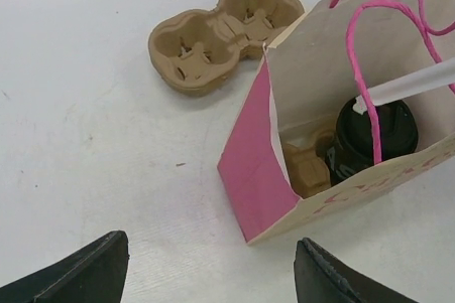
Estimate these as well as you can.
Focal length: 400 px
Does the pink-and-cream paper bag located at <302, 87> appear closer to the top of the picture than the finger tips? Yes
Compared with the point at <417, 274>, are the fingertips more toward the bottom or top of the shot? Top
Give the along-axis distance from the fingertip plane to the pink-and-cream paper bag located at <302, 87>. Approximately 25.6 centimetres
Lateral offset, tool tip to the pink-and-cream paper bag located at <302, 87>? Right by 8.0 centimetres
